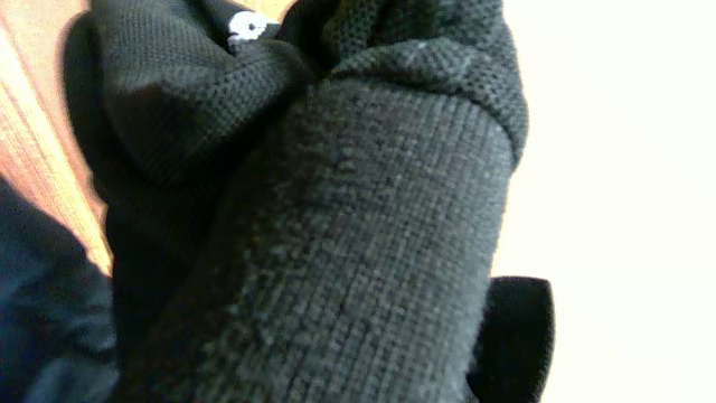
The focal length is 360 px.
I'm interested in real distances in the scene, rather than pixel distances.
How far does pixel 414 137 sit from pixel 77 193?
0.328 meters

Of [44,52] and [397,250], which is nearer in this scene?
[397,250]

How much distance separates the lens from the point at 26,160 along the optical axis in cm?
25.8

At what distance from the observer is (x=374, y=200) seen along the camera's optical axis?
7.0cm

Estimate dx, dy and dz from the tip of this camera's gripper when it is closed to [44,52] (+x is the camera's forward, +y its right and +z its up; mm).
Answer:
(147, -211, 135)

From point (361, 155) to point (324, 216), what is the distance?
0.047 ft

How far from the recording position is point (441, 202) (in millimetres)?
70

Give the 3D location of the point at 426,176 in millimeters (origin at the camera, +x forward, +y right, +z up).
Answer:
(71, 13, 5)

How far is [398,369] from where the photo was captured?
2.39 inches

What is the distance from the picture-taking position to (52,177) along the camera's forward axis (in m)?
0.276

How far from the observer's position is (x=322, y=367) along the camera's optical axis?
0.199ft

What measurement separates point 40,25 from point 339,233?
28.9 centimetres

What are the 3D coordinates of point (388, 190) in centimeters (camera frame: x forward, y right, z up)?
(7.0, 0.6, 0.2)

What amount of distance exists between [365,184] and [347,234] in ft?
0.034

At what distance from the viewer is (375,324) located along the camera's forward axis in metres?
0.063

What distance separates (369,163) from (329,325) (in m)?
0.031

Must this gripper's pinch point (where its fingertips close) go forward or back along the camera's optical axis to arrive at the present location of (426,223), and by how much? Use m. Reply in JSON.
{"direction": "back", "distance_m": 0.026}

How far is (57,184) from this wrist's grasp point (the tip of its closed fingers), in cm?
30.1

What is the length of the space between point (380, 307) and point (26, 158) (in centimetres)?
31.5

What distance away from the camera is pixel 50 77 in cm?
25.1

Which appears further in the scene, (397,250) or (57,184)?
(57,184)

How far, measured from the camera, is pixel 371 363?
0.061 meters

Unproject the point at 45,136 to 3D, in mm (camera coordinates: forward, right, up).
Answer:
(272, -237, 50)

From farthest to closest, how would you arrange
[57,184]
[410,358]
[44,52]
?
1. [57,184]
2. [44,52]
3. [410,358]

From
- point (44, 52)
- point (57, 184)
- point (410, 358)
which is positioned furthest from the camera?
point (57, 184)
